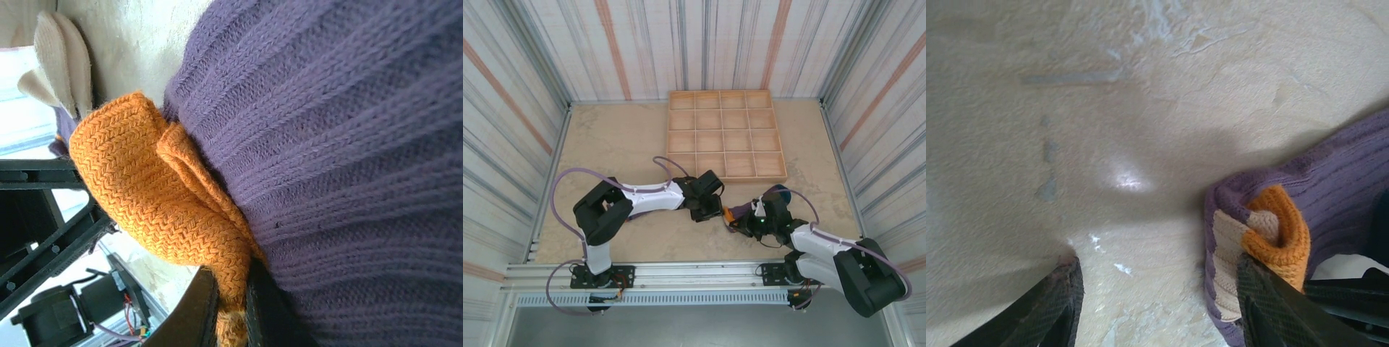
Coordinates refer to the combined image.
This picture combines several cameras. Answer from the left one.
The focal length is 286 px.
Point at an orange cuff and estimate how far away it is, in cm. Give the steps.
Position in the image: (159, 195)
Edge pixels: (98, 108), (245, 308)
Span in the image = √((245 - 98)² + (308 - 108)²) = 248 px
Real span ≈ 6.8 cm
Depth = focal length · real span / span in the image = 286 · 6.8 / 248 = 7.8 cm
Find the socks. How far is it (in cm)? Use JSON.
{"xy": [347, 137], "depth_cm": 5.1}
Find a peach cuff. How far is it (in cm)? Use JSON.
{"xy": [62, 54], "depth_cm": 16.7}
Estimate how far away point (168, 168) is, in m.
0.085
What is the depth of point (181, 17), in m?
0.088
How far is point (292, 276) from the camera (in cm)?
6.9
